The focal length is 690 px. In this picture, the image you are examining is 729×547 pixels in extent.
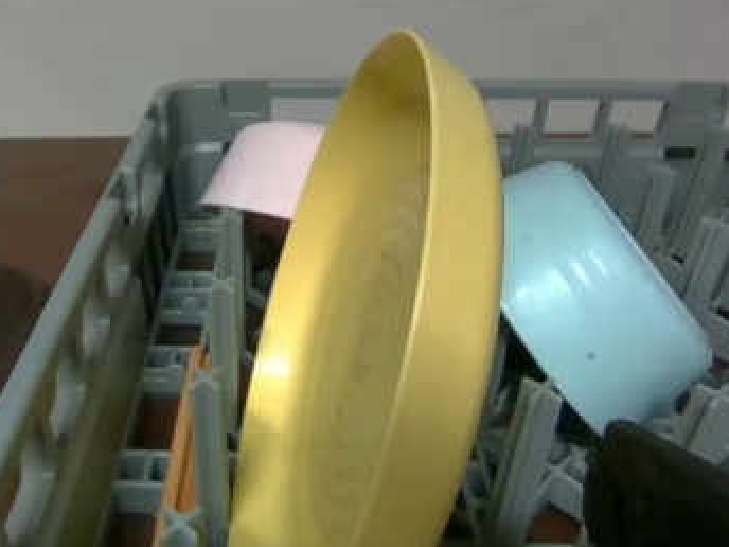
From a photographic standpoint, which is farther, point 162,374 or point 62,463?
point 162,374

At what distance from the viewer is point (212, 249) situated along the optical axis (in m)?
0.43

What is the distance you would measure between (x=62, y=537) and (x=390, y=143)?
171mm

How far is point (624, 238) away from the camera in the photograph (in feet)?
0.93

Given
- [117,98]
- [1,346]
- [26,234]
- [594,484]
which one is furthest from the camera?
[117,98]

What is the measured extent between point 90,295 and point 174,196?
0.555 feet

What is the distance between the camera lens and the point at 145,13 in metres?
0.52

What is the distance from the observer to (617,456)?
93 mm

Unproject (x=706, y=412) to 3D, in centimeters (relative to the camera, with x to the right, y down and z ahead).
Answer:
(10.4, 4.2, 23.6)

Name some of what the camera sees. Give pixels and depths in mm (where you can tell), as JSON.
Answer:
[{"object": "yellow plate", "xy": [384, 344]}, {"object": "light blue bowl", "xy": [594, 314], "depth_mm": 264}, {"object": "pinkish-white bowl", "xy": [263, 170], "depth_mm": 321}, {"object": "grey rack", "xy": [98, 323], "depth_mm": 266}, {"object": "chopsticks", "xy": [183, 490]}]

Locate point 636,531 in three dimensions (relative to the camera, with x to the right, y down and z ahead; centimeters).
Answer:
(3.1, 3.0, 8.8)

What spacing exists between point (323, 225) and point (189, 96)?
19.1 cm

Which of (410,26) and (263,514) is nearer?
(263,514)

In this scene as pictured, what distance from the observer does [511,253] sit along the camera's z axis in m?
0.27

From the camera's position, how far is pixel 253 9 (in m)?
0.53

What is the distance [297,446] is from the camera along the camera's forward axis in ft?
0.87

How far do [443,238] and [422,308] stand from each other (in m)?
0.01

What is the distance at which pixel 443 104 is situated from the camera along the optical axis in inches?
5.81
